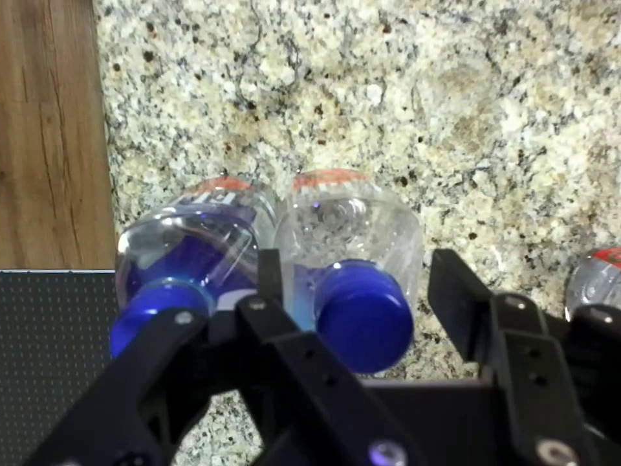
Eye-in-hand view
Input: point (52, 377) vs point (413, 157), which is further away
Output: Point (52, 377).
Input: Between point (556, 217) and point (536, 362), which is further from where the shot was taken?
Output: Point (556, 217).
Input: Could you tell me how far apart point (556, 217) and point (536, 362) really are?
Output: About 256 millimeters.
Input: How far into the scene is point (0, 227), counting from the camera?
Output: About 1193 millimeters.
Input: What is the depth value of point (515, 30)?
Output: About 296 millimeters.
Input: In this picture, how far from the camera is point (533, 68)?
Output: About 301 millimeters.
